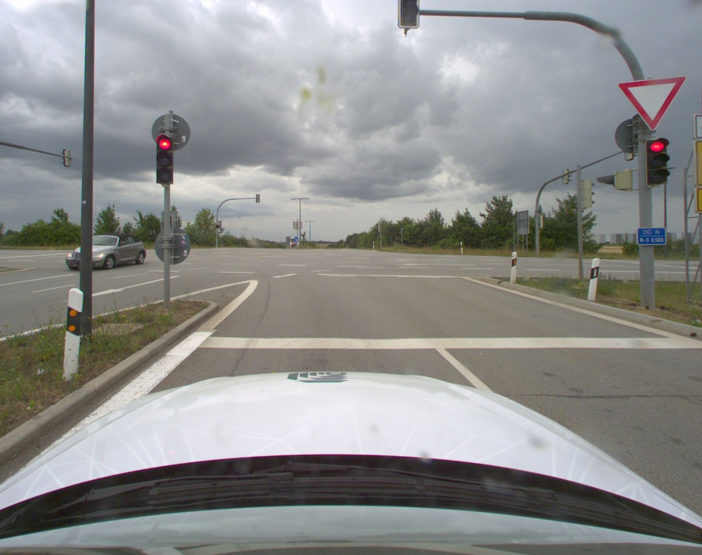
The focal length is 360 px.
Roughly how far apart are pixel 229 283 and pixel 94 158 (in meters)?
6.67

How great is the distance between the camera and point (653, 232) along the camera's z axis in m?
8.03

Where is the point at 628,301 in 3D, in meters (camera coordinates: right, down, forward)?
(5.96, 0.46, 8.70)

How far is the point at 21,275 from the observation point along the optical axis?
477 inches

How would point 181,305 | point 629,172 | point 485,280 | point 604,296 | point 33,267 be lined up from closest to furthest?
1. point 181,305
2. point 629,172
3. point 604,296
4. point 485,280
5. point 33,267

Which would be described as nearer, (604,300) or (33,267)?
(604,300)

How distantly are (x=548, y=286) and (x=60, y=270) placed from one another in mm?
17843

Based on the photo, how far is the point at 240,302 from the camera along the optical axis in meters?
8.19

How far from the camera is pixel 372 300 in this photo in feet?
28.9

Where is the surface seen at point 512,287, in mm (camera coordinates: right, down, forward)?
(4667, 243, 11309)

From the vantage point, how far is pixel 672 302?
31.0ft

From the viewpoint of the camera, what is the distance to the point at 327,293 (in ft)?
31.9

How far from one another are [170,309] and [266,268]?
923 cm

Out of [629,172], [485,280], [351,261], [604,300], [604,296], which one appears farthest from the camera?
[351,261]

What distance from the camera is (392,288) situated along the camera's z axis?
10966 mm

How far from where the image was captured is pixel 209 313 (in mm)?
6639

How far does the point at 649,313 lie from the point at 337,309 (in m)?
5.77

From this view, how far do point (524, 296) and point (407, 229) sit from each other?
129ft

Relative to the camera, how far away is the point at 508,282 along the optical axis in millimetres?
11845

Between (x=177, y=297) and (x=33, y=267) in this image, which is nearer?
(x=177, y=297)

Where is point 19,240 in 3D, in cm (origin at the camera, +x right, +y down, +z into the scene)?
(-3457, -358, 3387)

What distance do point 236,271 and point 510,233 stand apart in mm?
35034

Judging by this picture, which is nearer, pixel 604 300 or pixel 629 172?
pixel 629 172
